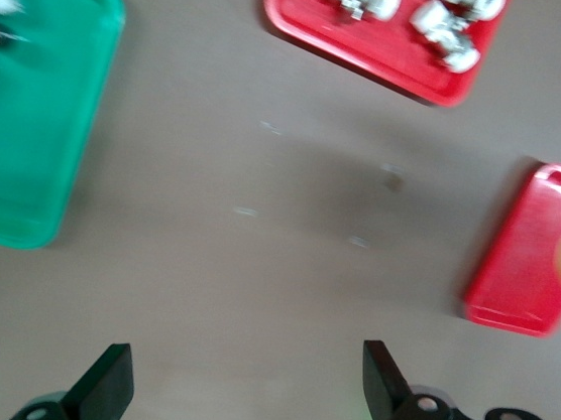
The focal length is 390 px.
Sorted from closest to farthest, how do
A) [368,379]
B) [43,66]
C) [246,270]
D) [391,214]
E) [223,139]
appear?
[368,379]
[43,66]
[223,139]
[246,270]
[391,214]

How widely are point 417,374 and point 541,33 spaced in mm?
666

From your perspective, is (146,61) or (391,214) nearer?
(146,61)

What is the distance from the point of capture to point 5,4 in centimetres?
38.1

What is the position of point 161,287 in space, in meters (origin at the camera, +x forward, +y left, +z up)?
(0.578, 0.176, -0.115)

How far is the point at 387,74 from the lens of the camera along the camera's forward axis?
1.804ft

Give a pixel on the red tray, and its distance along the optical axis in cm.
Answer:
[530, 257], 78.8 cm

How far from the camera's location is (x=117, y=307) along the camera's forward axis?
1.863ft

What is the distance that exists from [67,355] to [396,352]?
58.0 centimetres

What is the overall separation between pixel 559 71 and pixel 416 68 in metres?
0.287

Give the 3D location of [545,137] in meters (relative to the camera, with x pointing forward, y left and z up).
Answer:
(0.701, -0.476, 0.131)

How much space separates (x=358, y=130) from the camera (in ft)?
1.929

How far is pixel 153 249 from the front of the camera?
0.554 m

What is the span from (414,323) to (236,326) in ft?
1.154

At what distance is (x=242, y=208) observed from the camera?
57.4 cm

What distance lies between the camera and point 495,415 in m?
0.100

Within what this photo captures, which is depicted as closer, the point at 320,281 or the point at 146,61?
the point at 146,61

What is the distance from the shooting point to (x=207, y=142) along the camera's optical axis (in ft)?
1.726
